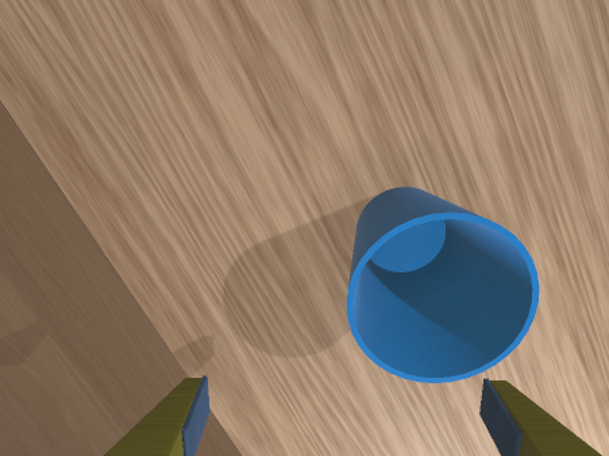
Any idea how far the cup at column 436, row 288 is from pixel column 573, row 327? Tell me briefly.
Just about 0.119 m.
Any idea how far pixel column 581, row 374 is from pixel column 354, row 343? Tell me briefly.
Just about 0.166 m.
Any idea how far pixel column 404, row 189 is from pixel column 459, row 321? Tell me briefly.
Just about 0.083 m.
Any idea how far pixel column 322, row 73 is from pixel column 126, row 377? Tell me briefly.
Just about 1.071 m.
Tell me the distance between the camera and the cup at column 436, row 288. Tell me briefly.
Its depth is about 0.280 m.
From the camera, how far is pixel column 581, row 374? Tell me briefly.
Roughly 0.334 m.
